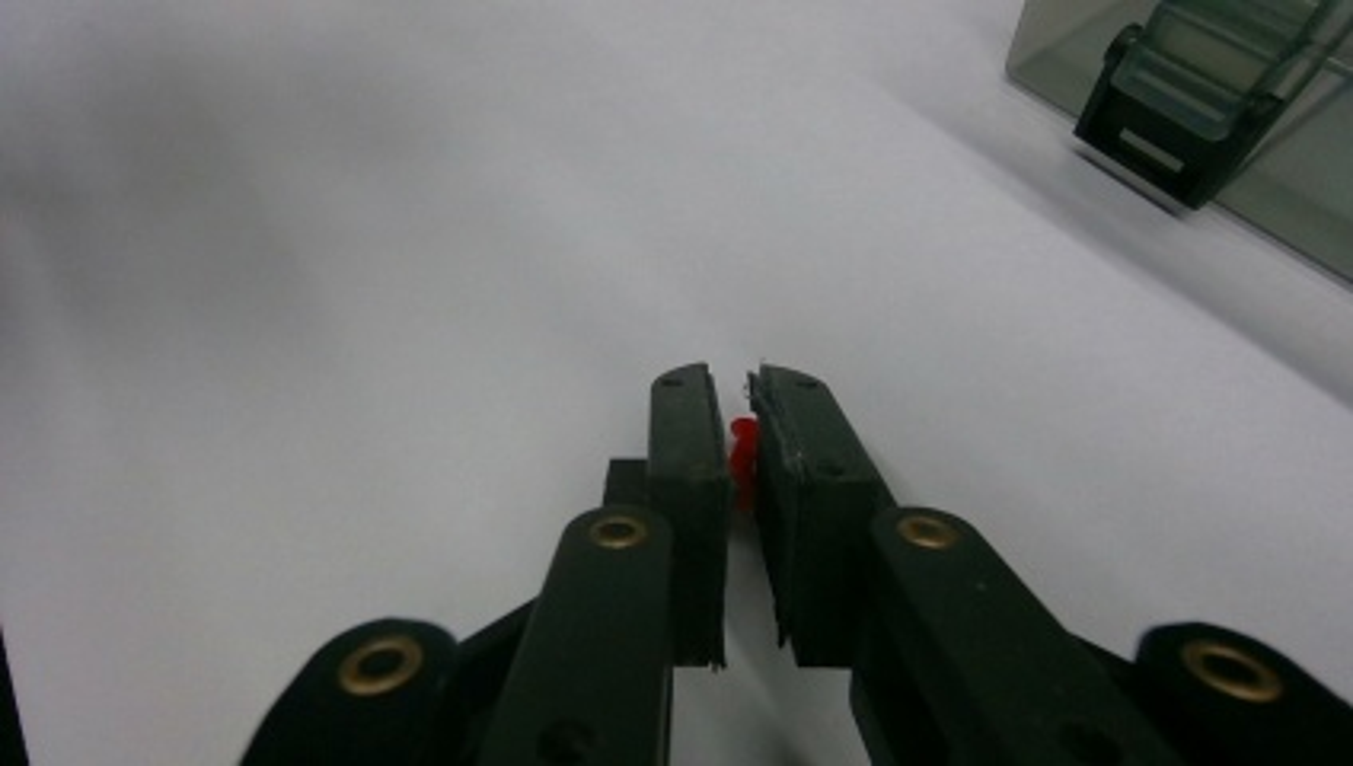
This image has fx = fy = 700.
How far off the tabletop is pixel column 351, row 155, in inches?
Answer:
It's 0.0 inches up.
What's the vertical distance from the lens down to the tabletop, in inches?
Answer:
The camera is at 4.3 inches.
